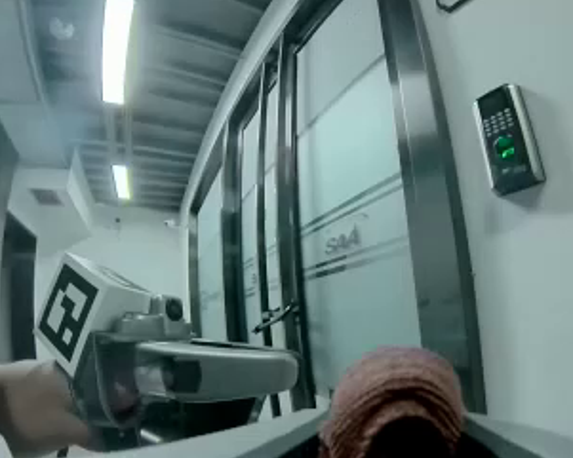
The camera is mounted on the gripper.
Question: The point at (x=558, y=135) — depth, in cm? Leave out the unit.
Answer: 30.2

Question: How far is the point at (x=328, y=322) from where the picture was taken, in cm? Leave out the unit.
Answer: 95.1

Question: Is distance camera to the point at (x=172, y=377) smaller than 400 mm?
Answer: Yes.

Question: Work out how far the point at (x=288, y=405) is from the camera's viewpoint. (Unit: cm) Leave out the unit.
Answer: 109.8

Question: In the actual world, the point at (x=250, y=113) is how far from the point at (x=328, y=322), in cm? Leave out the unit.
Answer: 173.7

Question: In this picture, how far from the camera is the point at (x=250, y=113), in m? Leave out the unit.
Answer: 2.173

